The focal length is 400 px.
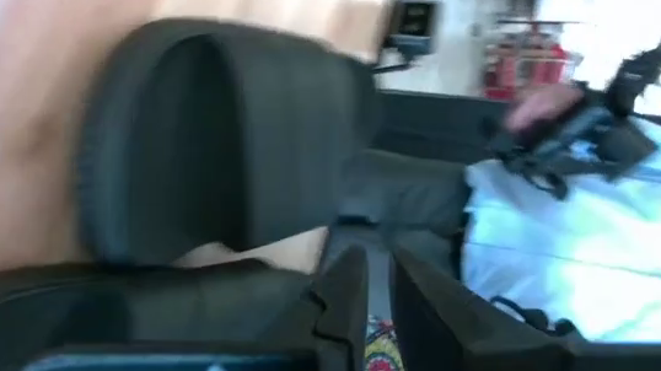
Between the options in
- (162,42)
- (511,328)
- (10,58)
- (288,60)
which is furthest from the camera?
(288,60)

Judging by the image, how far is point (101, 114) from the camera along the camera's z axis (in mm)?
143

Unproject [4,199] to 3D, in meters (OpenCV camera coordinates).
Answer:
(-0.112, 0.005, 0.138)

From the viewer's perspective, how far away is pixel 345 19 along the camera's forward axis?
343 millimetres

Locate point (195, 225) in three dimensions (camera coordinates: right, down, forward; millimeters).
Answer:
(-65, 19, 193)

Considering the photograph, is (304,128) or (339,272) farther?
(304,128)

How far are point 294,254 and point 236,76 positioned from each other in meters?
0.19

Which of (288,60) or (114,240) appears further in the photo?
(288,60)

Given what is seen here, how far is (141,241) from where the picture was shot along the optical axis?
0.542 ft

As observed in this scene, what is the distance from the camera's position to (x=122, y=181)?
0.502 feet

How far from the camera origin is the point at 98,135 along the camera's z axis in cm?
14.3

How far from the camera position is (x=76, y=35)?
0.493 ft

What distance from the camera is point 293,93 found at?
195mm

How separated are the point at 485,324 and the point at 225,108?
14.8cm

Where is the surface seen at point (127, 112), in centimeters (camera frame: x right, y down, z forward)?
(-7.6, -2.7, 15.1)

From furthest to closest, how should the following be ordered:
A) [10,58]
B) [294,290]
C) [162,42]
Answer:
[294,290]
[162,42]
[10,58]

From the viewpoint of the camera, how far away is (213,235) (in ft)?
0.66

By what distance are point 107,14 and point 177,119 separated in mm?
47

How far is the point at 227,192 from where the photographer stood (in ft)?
0.62

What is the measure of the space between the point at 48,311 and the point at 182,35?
0.382 ft

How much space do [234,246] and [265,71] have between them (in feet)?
0.28

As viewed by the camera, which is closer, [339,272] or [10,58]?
[339,272]

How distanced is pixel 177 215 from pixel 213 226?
21mm
